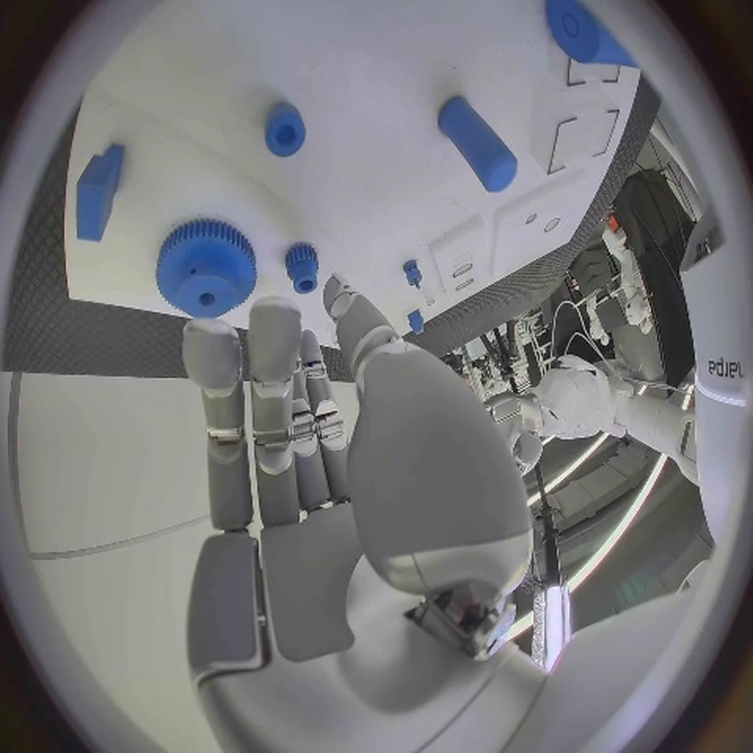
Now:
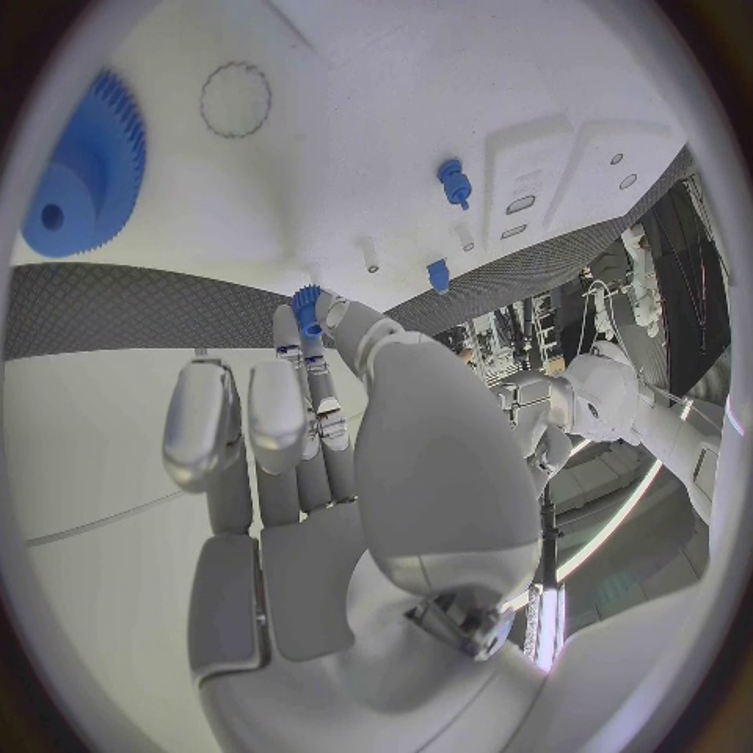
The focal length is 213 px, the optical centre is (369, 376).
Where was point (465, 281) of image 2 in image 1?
[436, 321]
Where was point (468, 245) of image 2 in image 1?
[430, 301]
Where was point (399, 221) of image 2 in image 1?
[382, 295]
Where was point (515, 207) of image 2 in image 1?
[459, 272]
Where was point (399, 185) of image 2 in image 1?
[380, 279]
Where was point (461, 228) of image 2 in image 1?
[424, 291]
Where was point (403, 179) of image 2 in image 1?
[382, 276]
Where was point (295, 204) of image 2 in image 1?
[324, 296]
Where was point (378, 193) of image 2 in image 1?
[369, 285]
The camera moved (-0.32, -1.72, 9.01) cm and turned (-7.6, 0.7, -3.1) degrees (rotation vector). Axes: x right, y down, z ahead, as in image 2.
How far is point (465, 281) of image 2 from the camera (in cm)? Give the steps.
In image 1: (436, 321)
Lens distortion: too large to triangulate
Estimated depth: about 27.9 cm
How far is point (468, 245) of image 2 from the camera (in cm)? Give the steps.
In image 1: (430, 301)
Lens distortion: too large to triangulate
Estimated depth: about 14.4 cm
